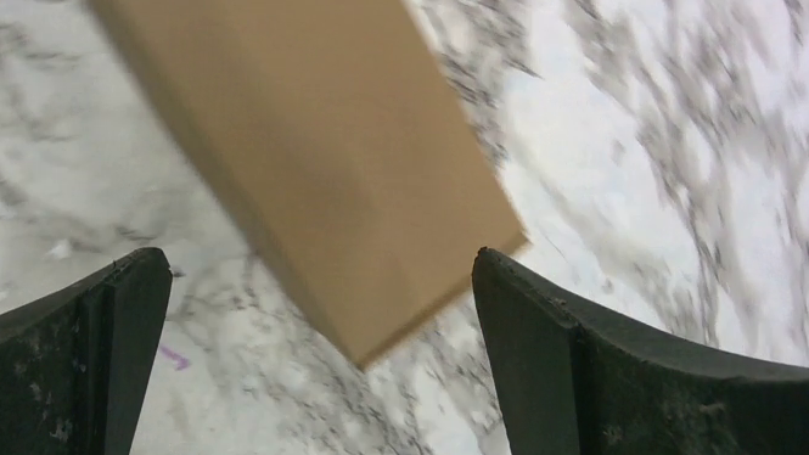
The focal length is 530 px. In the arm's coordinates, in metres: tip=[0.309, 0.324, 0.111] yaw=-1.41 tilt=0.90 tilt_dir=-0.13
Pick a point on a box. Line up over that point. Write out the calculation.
Box: at (246, 1)
Going straight down, the gripper lands at: (284, 243)
Error right in the image ≈ -0.014 m
Error up in the image ≈ 0.082 m
Image right, in the arm's axes = (cos(yaw), sin(yaw)) = (cos(-1.41), sin(-1.41)) = (0.160, -0.987)
Image up, in the arm's axes = (-sin(yaw), cos(yaw)) = (0.987, 0.160)
Move = error right × image right + error up × image up = -0.014 × (0.160, -0.987) + 0.082 × (0.987, 0.160) = (0.079, 0.027) m
Goal = tip + move = (0.309, 0.324) + (0.079, 0.027) = (0.388, 0.351) m
Length of the move = √(0.079² + 0.027²) = 0.083 m
Lined up before the move (within 0.02 m)? 0.083 ≥ 0.02, so no
